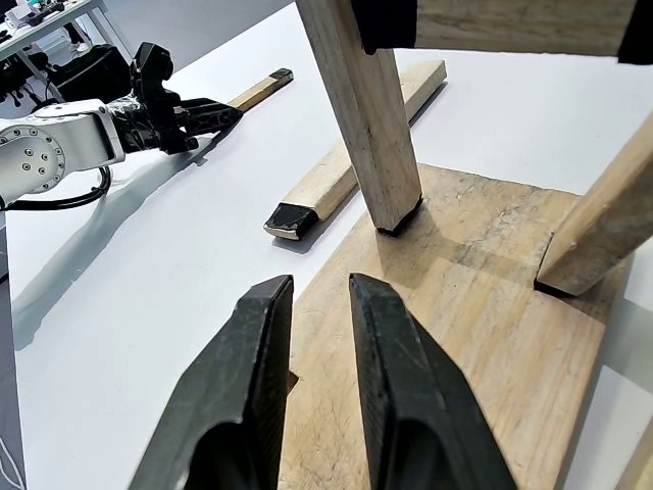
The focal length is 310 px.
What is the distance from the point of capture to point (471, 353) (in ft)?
0.45

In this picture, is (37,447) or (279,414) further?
(37,447)

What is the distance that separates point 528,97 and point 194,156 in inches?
13.85

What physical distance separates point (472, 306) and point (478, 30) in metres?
0.11

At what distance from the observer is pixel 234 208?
11.73 inches

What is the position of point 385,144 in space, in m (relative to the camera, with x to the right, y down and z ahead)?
(0.031, -0.061, 0.157)

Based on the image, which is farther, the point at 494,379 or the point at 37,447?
the point at 37,447

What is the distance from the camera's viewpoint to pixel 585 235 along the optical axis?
120mm

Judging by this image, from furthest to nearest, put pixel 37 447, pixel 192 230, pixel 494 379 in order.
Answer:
pixel 192 230, pixel 37 447, pixel 494 379

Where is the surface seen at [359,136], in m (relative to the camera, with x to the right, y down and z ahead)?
(0.017, -0.062, 0.150)

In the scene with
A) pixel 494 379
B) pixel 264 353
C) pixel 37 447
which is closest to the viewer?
pixel 264 353

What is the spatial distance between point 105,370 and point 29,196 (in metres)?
0.32

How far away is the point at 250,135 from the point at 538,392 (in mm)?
363

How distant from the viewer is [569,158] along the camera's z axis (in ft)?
0.72

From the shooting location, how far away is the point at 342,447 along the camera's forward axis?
134 mm

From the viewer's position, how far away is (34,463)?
0.20 metres

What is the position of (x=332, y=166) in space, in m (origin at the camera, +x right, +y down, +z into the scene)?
(0.006, -0.080, 0.254)

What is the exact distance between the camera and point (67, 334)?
266 mm

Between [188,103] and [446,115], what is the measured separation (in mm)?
296

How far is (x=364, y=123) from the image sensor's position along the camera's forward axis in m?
0.14

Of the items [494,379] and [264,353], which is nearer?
[264,353]

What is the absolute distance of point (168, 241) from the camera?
0.978 feet

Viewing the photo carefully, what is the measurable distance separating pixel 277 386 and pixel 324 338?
3.99 inches
